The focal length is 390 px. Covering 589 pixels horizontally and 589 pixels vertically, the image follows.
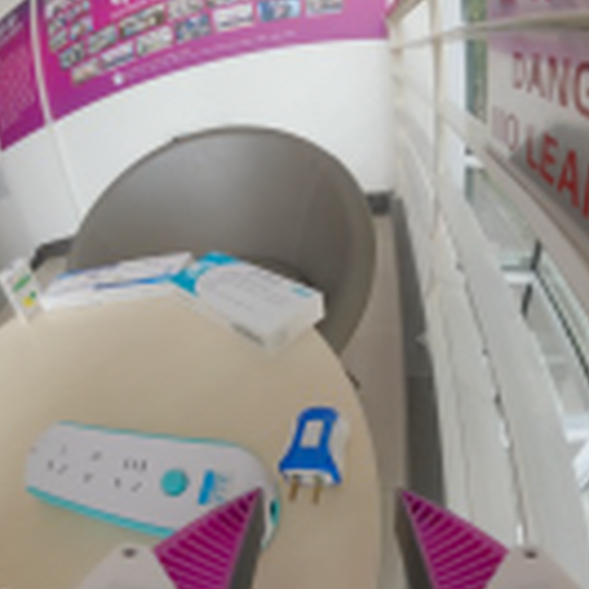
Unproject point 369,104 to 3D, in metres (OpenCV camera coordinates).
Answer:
(0.365, -1.016, 1.839)

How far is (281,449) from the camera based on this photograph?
9.29 inches

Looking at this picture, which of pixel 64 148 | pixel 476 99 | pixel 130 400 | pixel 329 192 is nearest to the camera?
pixel 130 400

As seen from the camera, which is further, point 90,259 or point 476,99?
point 476,99

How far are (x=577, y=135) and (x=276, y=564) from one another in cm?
31.8

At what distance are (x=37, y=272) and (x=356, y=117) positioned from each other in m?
2.713

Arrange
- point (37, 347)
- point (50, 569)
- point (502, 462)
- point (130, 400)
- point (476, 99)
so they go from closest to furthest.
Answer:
point (50, 569), point (130, 400), point (37, 347), point (502, 462), point (476, 99)

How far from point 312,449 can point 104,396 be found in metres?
0.203

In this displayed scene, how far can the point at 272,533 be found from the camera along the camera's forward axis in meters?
0.187

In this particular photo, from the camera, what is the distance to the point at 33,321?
43.5 centimetres

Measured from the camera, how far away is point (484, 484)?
40.3 centimetres

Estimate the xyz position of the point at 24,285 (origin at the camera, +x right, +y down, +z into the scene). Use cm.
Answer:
(-36.6, -2.7, 42.6)

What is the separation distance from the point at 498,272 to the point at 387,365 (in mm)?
924

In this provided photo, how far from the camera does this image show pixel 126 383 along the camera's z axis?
12.19 inches

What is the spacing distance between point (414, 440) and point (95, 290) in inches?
32.64

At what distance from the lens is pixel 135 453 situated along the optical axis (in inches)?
8.43

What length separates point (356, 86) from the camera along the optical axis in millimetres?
1794

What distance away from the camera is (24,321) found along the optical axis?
44.0 cm

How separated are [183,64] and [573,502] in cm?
235.5

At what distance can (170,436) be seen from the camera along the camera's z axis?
0.843 ft

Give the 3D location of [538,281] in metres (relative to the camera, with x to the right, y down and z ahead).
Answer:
(1.548, -0.134, 2.141)

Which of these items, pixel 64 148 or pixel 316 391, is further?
pixel 64 148

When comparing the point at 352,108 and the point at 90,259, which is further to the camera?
the point at 352,108
